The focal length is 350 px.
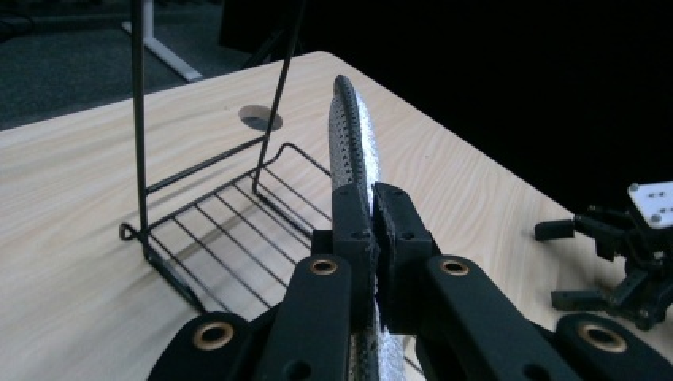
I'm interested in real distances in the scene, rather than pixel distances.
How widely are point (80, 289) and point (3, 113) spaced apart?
1.306 m

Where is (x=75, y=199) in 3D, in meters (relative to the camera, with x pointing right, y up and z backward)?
(-0.188, -0.006, -0.246)

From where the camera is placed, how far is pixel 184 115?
0.350 metres

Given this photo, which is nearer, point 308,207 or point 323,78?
point 308,207

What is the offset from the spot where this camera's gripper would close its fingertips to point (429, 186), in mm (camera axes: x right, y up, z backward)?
(102, 13, -303)

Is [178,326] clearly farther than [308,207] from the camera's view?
No

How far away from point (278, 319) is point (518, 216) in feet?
1.494

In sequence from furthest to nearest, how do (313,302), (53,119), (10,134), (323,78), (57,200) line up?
(323,78) > (53,119) > (10,134) > (57,200) > (313,302)

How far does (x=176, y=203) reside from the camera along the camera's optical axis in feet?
0.902

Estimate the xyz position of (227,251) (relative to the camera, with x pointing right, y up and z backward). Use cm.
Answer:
(-8.2, -4.6, -26.1)

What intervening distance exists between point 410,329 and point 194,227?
0.731 ft

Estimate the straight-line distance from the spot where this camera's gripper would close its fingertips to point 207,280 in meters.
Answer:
0.170

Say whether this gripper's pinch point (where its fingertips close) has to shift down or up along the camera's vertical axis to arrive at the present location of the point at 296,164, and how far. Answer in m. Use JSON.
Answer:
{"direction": "up", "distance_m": 0.035}

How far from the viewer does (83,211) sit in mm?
242

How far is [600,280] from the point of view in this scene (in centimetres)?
40.8

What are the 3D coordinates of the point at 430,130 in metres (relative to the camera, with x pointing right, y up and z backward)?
(0.142, 0.090, -0.518)

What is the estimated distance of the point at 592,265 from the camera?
0.423m

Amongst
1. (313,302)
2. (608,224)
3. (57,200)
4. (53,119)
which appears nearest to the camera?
(313,302)

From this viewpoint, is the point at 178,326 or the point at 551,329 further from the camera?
the point at 551,329

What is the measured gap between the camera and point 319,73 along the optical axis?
519 millimetres

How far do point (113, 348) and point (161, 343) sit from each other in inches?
0.95

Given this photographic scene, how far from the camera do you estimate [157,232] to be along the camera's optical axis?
0.253 m

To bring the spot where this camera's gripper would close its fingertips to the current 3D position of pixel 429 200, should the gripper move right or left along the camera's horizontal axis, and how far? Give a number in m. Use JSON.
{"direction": "right", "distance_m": 0.097}

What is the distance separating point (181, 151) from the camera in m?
0.315

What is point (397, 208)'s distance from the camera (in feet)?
0.304

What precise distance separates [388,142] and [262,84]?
0.178 meters

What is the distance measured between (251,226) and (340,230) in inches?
8.37
